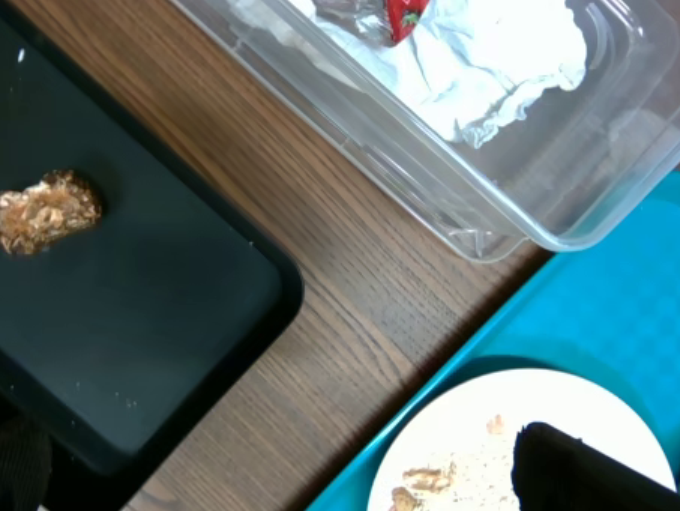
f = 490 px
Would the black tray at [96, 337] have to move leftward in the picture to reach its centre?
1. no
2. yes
1.
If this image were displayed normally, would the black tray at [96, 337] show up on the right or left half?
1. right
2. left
2.
